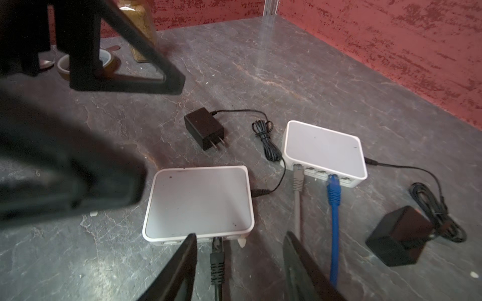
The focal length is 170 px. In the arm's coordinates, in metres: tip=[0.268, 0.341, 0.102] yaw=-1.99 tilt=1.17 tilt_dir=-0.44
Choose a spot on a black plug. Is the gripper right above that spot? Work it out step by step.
Black plug: at (217, 249)
Spot straight below the gripper: (231, 266)
Gap right in the picture ≈ -0.014 m
Gap up in the picture ≈ 0.010 m
Picture right, in the arm's axes = (cos(yaw), sin(yaw)) = (cos(-1.99), sin(-1.99)) = (-0.407, -0.913)
Picture up, in the arm's axes = (-sin(yaw), cos(yaw)) = (0.913, -0.407)
Move = gap right × picture right + gap up × picture up = -0.014 × (-0.407, -0.913) + 0.010 × (0.913, -0.407) = (0.015, 0.009) m
New position = tip + move = (0.268, 0.341) + (0.015, 0.009) = (0.283, 0.350) m
Distance to move = √(0.015² + 0.009²) = 0.017 m
Lined up (within 0.02 m)? 0.017 < 0.02, so yes
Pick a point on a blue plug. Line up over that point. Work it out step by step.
Blue plug: at (334, 187)
Spot straight below the gripper: (231, 266)
Gap right in the picture ≈ 0.121 m
Gap up in the picture ≈ 0.073 m
Picture right, in the arm's axes = (cos(yaw), sin(yaw)) = (cos(-1.99), sin(-1.99)) = (-0.407, -0.913)
Picture up, in the arm's axes = (-sin(yaw), cos(yaw)) = (0.913, -0.407)
Move = gap right × picture right + gap up × picture up = 0.121 × (-0.407, -0.913) + 0.073 × (0.913, -0.407) = (0.017, -0.140) m
New position = tip + move = (0.268, 0.341) + (0.017, -0.140) = (0.285, 0.201) m
Distance to move = √(0.017² + (-0.140)²) = 0.141 m
Lined up before the move (within 0.02 m)? 0.141 ≥ 0.02, so no
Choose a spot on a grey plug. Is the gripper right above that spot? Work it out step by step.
Grey plug: at (297, 177)
Spot straight below the gripper: (231, 266)
Gap right in the picture ≈ 0.078 m
Gap up in the picture ≈ 0.083 m
Picture right, in the arm's axes = (cos(yaw), sin(yaw)) = (cos(-1.99), sin(-1.99)) = (-0.407, -0.913)
Picture up, in the arm's axes = (-sin(yaw), cos(yaw)) = (0.913, -0.407)
Move = gap right × picture right + gap up × picture up = 0.078 × (-0.407, -0.913) + 0.083 × (0.913, -0.407) = (0.044, -0.105) m
New position = tip + move = (0.268, 0.341) + (0.044, -0.105) = (0.312, 0.236) m
Distance to move = √(0.044² + (-0.105)²) = 0.114 m
Lined up (within 0.02 m)? 0.114 ≥ 0.02, so no
